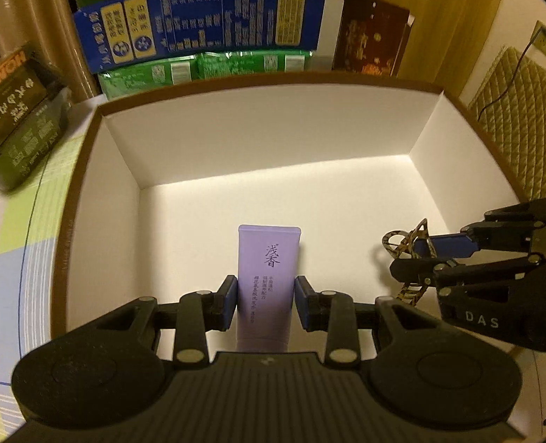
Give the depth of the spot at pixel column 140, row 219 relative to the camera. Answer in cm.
24.4 centimeters
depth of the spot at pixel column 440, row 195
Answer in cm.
26.9 centimeters
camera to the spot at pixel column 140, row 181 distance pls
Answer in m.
0.252 meters
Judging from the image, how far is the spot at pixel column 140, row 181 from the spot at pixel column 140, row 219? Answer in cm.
4.2 centimeters
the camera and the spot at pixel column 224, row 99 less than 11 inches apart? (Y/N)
Y
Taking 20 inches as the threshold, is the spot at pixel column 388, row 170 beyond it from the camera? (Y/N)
N
